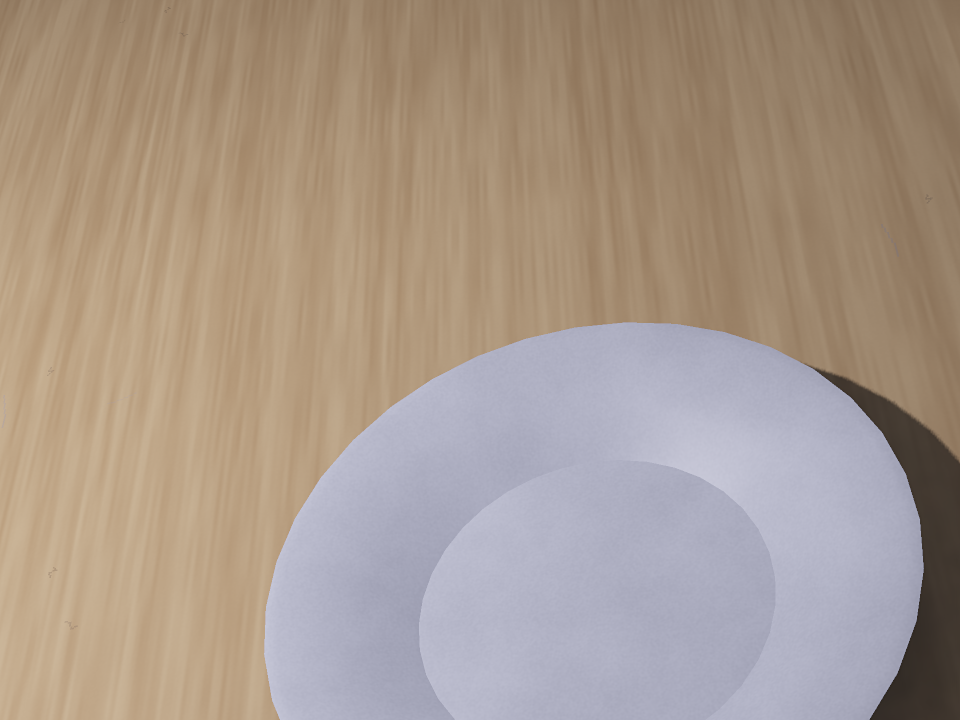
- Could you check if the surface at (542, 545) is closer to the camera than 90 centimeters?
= Yes
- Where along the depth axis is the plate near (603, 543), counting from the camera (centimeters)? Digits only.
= 39
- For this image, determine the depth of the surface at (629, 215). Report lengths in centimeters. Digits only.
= 47
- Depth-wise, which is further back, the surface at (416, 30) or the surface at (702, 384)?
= surface at (416, 30)
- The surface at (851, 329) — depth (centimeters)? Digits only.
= 42
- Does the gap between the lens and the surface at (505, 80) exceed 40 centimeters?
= Yes
